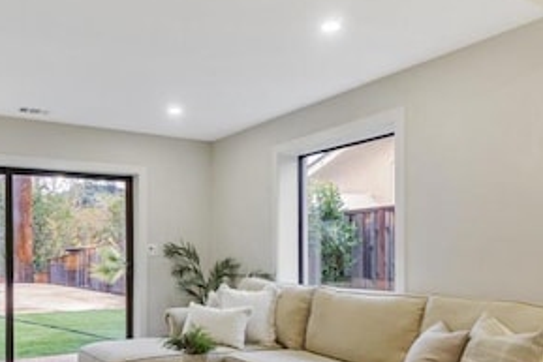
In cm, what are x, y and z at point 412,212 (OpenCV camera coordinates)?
(97, 25, 382)

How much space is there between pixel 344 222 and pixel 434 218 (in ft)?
3.59

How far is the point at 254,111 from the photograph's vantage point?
4.93 m

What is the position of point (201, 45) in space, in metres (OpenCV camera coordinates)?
(-0.45, -0.81, 3.42)

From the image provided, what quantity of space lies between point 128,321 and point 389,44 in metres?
3.73

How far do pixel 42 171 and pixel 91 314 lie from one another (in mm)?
1533

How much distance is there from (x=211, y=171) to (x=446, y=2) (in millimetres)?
3529

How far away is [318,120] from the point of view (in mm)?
4711

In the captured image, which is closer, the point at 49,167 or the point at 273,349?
the point at 273,349

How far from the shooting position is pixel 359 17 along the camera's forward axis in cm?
311

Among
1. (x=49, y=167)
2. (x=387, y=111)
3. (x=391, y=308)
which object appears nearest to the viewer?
(x=391, y=308)

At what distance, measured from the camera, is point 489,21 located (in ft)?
10.7

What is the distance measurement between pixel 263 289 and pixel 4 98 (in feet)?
8.74

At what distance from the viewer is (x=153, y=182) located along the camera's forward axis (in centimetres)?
558

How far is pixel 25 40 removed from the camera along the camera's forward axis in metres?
3.19

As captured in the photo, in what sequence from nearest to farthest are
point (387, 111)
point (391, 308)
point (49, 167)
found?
point (391, 308), point (387, 111), point (49, 167)

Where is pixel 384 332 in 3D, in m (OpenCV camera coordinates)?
(0.69, 0.96, 3.25)

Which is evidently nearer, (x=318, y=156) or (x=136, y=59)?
(x=136, y=59)

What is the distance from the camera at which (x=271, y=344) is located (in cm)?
389

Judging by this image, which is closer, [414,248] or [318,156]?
[414,248]

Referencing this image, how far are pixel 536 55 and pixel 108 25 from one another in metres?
2.40

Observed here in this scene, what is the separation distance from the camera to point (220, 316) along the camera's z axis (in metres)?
3.87

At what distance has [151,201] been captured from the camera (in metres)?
5.53
